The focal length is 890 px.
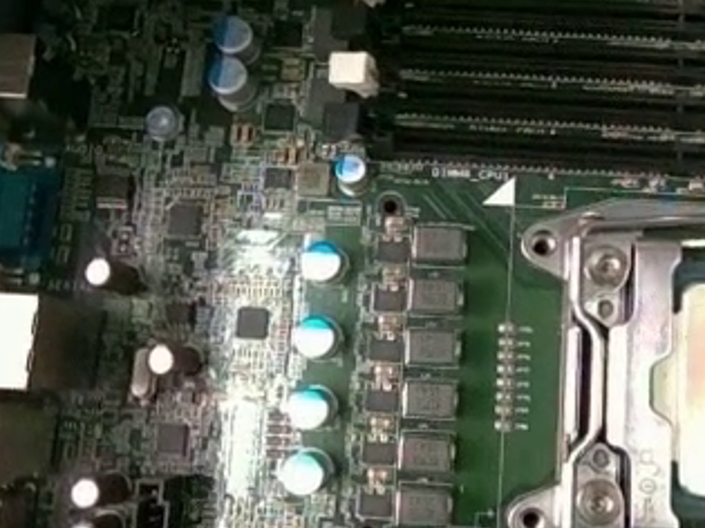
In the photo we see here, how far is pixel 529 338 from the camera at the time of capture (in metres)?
0.179

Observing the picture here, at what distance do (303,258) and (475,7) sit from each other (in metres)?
0.065

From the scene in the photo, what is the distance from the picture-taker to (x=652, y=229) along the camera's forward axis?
176 mm

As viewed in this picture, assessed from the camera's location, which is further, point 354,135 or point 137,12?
point 137,12

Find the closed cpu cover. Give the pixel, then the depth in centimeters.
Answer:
(623, 385), 16.9 centimeters

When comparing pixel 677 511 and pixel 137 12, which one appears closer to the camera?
pixel 677 511

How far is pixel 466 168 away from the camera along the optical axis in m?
0.186

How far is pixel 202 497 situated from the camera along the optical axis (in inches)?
7.24

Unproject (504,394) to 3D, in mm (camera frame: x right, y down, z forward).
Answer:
(31, 27, 178)

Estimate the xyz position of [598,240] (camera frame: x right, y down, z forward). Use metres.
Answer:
(0.050, -0.005, 0.176)

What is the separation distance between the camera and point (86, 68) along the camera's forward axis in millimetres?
200

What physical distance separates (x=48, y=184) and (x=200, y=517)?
7.6cm

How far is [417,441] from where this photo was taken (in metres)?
0.173

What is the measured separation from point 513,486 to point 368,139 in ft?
0.246

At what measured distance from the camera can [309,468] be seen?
0.174m

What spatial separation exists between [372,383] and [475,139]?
5.5 centimetres

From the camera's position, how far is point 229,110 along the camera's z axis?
194 millimetres
